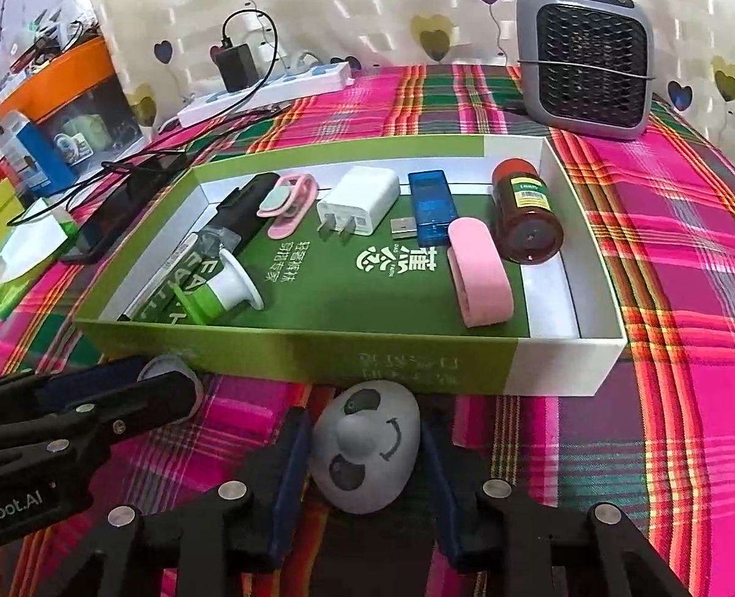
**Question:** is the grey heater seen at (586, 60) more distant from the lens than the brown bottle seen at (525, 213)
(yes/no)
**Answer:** yes

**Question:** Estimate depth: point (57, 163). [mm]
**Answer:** 438

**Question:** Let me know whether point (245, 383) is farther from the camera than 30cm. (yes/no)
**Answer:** no

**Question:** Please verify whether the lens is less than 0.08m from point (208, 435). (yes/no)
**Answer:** no

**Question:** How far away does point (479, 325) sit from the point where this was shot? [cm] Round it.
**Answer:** 14

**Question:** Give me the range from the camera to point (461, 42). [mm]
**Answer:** 430

